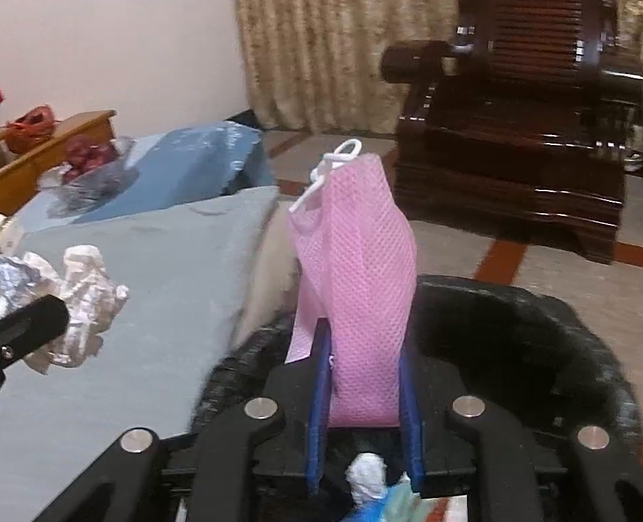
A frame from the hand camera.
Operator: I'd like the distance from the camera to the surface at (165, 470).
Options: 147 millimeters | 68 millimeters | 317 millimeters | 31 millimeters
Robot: 68 millimeters
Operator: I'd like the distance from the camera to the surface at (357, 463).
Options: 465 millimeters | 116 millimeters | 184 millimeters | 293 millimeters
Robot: 465 millimeters
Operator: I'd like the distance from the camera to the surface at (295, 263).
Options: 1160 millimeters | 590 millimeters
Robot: 590 millimeters
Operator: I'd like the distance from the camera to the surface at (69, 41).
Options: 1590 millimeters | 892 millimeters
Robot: 1590 millimeters
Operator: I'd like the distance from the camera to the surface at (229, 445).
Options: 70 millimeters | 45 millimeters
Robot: 70 millimeters
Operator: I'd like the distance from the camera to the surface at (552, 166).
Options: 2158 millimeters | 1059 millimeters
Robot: 1059 millimeters
